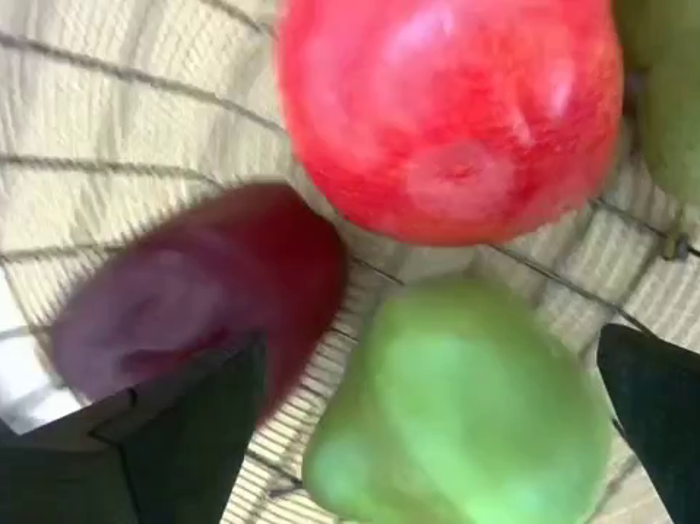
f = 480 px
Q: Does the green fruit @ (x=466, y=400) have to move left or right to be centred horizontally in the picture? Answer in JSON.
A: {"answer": "left"}
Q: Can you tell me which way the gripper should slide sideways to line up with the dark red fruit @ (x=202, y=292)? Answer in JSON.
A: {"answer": "left"}
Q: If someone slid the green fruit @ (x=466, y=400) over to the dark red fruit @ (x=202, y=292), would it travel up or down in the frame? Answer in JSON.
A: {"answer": "up"}
